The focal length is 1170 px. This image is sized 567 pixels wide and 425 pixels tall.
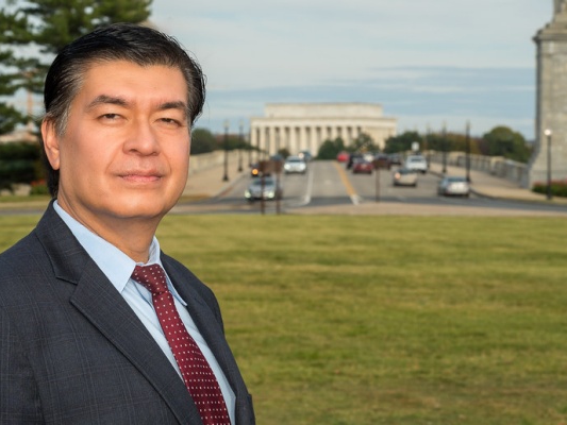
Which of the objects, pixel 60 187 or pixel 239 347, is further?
pixel 239 347

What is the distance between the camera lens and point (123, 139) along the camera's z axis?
2929mm

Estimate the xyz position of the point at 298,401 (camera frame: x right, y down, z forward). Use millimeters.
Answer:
(141, 1783, 11071)

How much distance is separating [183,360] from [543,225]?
116ft

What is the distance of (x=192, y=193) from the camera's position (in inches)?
2860

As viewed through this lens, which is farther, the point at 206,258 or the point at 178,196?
the point at 206,258

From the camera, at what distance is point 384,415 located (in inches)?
411

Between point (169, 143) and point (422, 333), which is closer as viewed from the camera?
point (169, 143)

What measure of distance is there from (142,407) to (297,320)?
13.7 metres

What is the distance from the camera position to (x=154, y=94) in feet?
9.67

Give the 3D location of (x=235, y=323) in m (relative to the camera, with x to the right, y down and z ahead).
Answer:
(-0.65, 1.52, 16.00)

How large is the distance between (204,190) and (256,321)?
59105mm

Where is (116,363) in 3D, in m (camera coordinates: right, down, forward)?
(-0.38, 0.35, 2.68)

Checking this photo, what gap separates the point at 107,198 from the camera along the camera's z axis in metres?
2.90

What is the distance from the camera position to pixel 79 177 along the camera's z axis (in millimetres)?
2936

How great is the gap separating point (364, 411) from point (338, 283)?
10386 millimetres

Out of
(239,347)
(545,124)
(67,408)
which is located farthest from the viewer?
(545,124)

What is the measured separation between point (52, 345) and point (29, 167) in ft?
239

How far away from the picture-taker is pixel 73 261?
282 centimetres

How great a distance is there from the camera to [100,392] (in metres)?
2.64

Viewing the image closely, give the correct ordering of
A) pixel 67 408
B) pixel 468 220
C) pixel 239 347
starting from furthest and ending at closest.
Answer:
pixel 468 220 → pixel 239 347 → pixel 67 408

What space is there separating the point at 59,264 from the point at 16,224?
1377 inches

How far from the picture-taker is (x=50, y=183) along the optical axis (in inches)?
127
